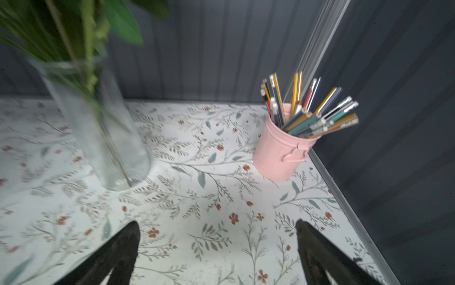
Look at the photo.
Gripper vs the vase at (95, 111) in the camera picture: move up or move down to point straight at it?
A. down
B. up
=> B.
Is the vase at (95, 111) right of the gripper or left of it?
A. right
B. left
=> B.
